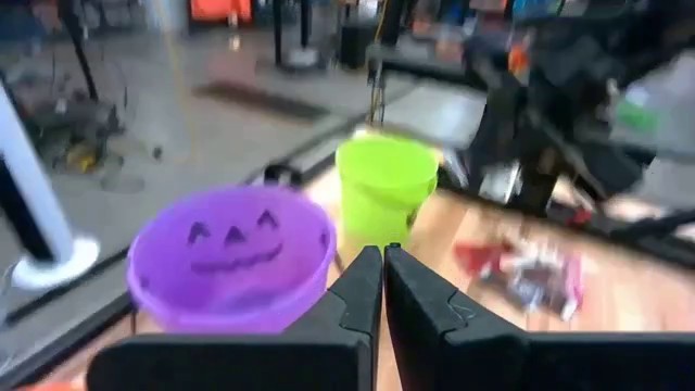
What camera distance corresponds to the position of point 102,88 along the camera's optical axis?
3.290 metres

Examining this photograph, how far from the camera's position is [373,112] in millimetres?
1170

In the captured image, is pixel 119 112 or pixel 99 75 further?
pixel 99 75

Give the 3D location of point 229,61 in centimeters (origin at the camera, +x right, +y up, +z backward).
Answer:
(-158.9, 180.9, -459.7)

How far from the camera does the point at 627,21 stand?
26.1 cm

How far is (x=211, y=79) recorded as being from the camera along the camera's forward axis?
389.9 centimetres

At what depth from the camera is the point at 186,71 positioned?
13.558 ft

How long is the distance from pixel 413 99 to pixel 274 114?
151.7 cm

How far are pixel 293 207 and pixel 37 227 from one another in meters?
1.577

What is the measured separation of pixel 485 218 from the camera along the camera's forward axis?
59.5 cm

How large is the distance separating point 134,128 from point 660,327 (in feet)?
10.637

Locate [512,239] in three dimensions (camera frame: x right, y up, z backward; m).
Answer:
(0.253, -0.063, -0.549)

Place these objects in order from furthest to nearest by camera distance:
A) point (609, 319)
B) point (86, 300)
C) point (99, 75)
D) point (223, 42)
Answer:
point (223, 42)
point (99, 75)
point (86, 300)
point (609, 319)

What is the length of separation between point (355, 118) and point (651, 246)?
2.874 m

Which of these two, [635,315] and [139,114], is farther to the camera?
[139,114]

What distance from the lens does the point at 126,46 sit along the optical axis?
192.62 inches

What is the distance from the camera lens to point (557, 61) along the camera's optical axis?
249 millimetres

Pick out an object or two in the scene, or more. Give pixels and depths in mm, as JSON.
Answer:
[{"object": "purple bucket", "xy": [231, 255], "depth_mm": 407}, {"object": "green bucket", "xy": [387, 190], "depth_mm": 448}]
